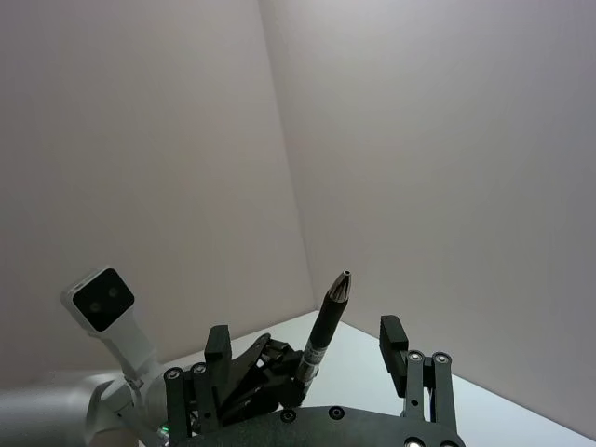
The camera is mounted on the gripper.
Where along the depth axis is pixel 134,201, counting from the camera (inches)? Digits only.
32.9

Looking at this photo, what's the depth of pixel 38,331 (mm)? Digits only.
783

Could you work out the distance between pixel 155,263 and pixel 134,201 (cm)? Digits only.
15.1

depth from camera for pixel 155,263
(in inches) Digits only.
34.1

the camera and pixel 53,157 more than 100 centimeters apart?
Nope.

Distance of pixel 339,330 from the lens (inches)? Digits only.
34.7

